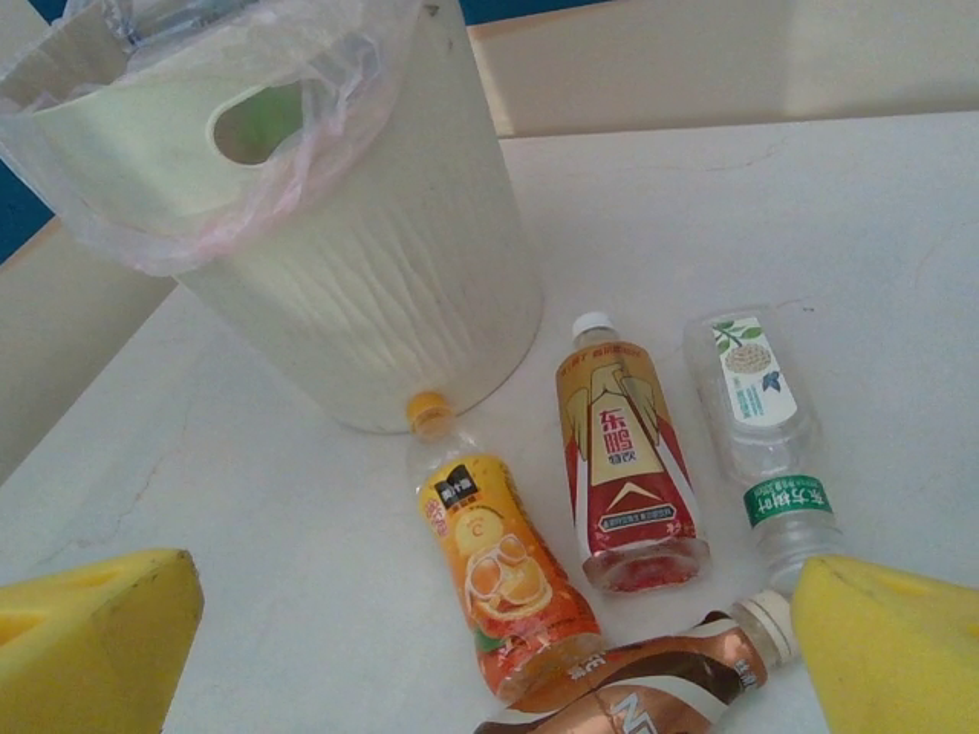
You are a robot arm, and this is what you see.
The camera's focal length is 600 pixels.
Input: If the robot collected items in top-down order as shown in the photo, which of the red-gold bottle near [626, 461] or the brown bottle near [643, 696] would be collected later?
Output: the brown bottle
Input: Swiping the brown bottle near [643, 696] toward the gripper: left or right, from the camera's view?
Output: left
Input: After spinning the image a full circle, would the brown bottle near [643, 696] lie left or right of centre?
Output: right
